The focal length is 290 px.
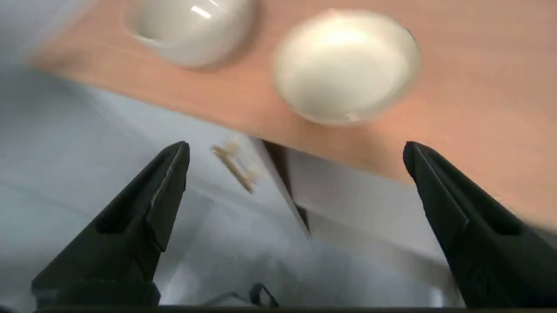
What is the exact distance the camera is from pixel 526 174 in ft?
0.740

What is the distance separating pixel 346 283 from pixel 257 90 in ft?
2.515

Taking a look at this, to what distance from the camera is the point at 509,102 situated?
0.874 ft

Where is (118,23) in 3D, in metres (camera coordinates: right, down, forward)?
(-0.294, -0.246, 0.523)

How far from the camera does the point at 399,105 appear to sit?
0.947 feet

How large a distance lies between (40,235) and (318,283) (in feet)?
2.447

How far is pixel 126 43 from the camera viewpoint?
474 millimetres

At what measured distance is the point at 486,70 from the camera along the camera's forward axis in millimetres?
292

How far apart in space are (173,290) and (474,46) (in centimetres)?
114.3

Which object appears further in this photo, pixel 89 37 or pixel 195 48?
pixel 89 37

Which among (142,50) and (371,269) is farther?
(371,269)

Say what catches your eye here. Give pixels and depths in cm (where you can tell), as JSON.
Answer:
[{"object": "gold handle", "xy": [232, 163]}, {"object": "deep bowl", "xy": [192, 25]}, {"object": "shallow dish", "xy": [345, 63], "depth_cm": 32.2}]

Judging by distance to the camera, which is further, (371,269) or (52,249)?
(371,269)

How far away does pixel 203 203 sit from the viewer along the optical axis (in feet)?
3.453

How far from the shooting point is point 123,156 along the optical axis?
0.669 meters

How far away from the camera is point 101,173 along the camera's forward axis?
0.637m

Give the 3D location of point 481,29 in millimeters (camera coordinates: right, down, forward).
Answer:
(238, -148, 329)

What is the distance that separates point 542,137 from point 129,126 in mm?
705
